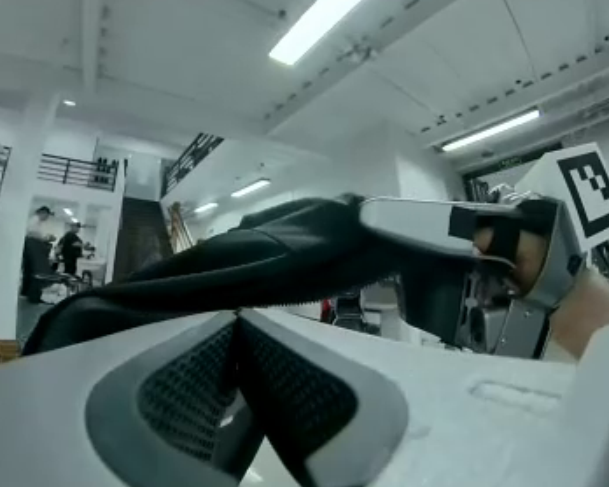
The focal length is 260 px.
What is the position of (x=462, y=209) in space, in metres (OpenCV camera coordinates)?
(0.102, -0.018, 0.167)

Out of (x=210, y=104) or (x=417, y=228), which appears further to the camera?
(x=210, y=104)

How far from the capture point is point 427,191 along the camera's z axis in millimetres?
3695

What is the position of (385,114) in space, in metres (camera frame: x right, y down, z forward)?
(1.074, -1.533, 3.068)

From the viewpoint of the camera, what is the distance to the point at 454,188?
4430mm

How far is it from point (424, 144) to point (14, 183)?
4819mm

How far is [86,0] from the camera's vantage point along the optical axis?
0.823 m

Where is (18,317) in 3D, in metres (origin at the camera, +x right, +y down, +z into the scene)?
(-2.587, 0.924, 1.657)

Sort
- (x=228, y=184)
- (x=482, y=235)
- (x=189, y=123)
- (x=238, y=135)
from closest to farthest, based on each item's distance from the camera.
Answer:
(x=482, y=235) → (x=189, y=123) → (x=238, y=135) → (x=228, y=184)

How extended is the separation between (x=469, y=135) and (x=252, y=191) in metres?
3.742

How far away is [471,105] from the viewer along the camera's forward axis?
9.573 feet

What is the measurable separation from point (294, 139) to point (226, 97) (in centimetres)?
114.7

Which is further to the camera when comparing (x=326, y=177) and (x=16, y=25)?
(x=326, y=177)

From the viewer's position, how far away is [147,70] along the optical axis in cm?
183.1

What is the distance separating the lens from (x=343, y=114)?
9.860 ft

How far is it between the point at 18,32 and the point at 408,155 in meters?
4.554

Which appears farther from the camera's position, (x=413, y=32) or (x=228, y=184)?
(x=228, y=184)

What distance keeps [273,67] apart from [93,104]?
6.118 feet

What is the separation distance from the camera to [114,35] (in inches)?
52.10

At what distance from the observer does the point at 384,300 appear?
3268 mm

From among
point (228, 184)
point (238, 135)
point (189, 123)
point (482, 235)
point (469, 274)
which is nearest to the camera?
point (482, 235)

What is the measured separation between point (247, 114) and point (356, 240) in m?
3.123

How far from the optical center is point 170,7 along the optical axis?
3.995 ft
